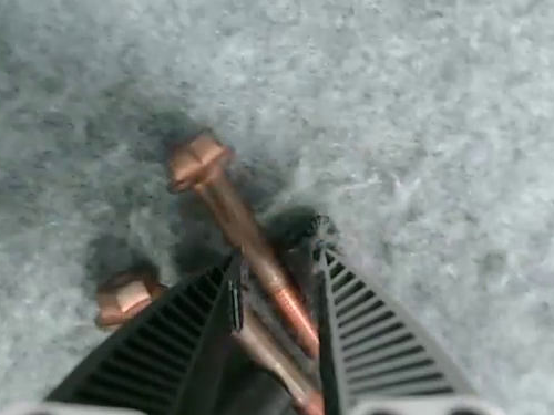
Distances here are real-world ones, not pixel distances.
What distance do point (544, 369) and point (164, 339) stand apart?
0.13 metres

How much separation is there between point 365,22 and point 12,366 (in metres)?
0.13

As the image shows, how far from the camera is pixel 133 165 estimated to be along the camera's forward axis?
0.13 m

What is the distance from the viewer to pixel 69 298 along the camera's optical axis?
0.13 meters

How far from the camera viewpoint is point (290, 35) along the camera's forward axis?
138 millimetres

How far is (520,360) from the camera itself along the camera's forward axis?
0.16m

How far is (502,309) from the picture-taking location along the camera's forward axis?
15.8 centimetres

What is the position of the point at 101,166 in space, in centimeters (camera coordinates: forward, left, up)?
(13.0, 4.6, 1.1)

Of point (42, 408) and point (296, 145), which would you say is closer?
point (42, 408)

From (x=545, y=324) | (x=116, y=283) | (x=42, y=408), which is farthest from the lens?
(x=545, y=324)

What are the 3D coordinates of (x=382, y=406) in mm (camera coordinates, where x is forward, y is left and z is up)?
(76, -16, -30)

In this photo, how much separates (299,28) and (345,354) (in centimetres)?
9.0

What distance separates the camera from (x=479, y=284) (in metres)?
0.15

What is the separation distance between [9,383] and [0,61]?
0.273ft

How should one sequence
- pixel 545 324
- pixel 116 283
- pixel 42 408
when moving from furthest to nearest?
pixel 545 324, pixel 116 283, pixel 42 408

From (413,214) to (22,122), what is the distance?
0.11 meters

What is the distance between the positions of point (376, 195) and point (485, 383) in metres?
0.07

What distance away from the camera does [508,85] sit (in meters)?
0.15

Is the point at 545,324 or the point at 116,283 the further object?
the point at 545,324

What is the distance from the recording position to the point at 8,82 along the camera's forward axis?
0.12m

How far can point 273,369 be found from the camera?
0.14 meters

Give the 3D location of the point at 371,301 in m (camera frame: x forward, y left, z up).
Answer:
(0.107, -0.020, -0.020)

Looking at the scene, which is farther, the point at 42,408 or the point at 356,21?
the point at 356,21
